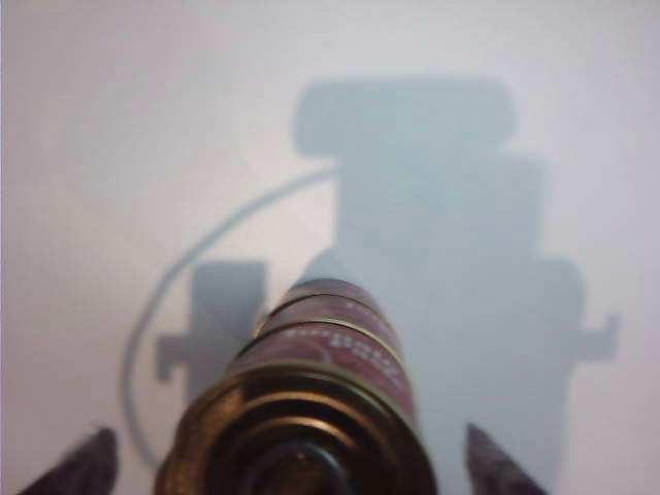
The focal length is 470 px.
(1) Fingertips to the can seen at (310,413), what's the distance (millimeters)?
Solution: 9 mm.
